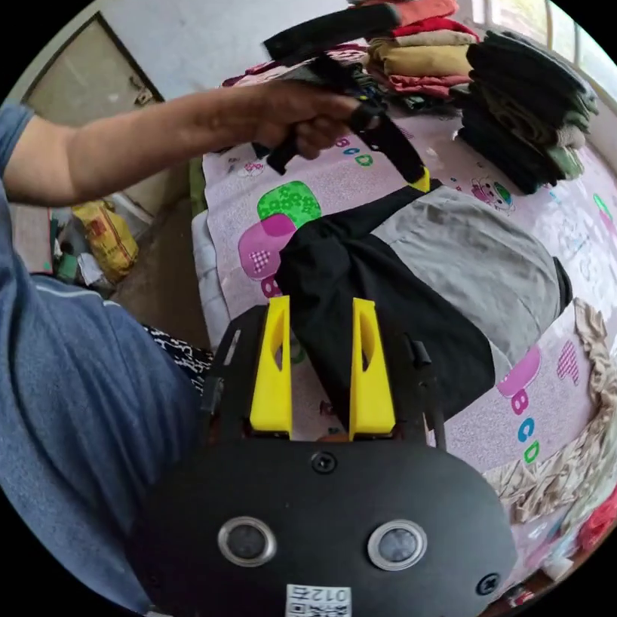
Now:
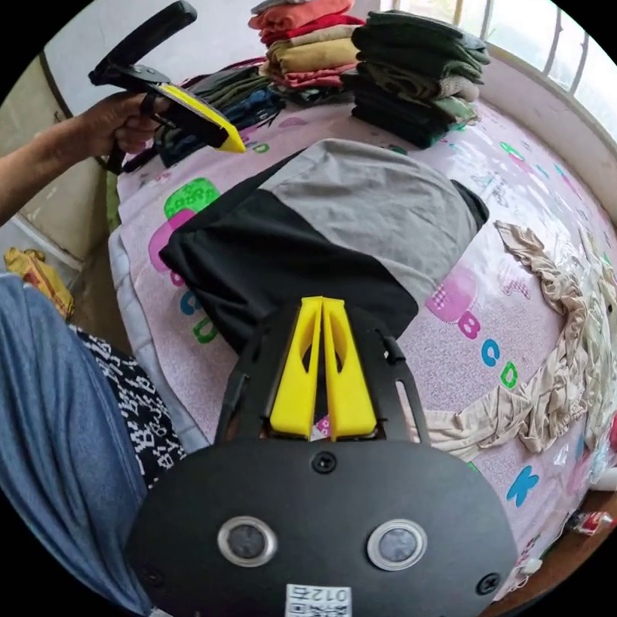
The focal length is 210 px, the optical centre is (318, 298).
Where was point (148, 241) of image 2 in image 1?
[238, 239]
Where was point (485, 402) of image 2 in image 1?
[503, 470]
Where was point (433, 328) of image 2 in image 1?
[490, 398]
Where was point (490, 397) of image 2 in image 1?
[509, 466]
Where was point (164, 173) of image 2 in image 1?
[255, 164]
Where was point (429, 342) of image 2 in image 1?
[483, 409]
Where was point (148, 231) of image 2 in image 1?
[238, 227]
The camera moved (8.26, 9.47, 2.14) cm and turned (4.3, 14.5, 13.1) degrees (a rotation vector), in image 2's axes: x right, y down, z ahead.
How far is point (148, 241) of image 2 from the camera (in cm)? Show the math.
Same point in image 1: (238, 239)
Lens distortion: too large to triangulate
Depth ≈ 41.9 cm
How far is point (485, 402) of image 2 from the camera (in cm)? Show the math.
Same point in image 1: (503, 470)
Lens distortion: too large to triangulate
Depth ≈ 29.1 cm
